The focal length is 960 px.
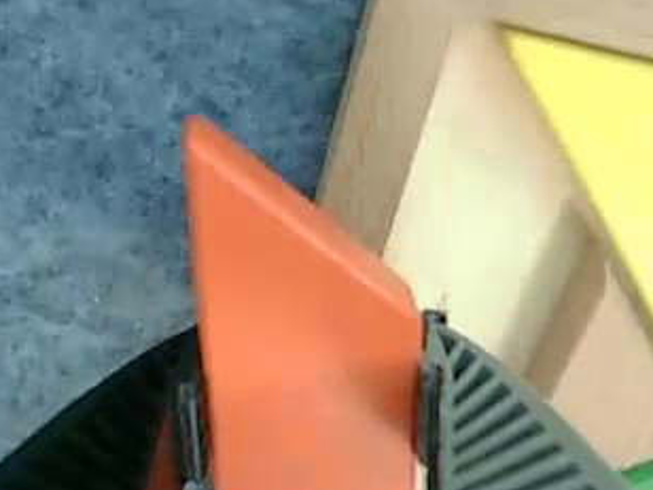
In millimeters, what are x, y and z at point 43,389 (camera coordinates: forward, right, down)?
(148, -44, 22)

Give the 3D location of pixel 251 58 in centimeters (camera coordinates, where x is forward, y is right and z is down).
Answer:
(11.9, -0.9, -2.3)

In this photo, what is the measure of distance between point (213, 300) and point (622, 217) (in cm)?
5.1

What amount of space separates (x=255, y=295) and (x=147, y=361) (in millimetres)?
18

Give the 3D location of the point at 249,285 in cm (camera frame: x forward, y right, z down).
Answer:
(10.7, -0.9, 0.5)

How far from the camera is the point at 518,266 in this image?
131 mm

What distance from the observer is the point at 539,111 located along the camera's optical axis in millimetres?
114

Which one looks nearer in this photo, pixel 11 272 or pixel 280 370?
pixel 280 370

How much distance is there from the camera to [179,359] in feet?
0.386

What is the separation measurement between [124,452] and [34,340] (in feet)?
0.154

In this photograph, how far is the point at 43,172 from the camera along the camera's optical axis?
129 millimetres

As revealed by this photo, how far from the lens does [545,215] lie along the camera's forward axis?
0.416ft

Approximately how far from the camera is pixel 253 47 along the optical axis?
4.67 inches

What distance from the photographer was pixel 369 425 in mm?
121

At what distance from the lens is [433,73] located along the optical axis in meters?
0.111

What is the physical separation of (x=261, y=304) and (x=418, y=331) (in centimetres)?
1.9

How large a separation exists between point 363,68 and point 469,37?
0.044 ft

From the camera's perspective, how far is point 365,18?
111mm

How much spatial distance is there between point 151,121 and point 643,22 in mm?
61

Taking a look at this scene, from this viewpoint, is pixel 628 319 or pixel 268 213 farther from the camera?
pixel 628 319

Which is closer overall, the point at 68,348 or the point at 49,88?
the point at 49,88
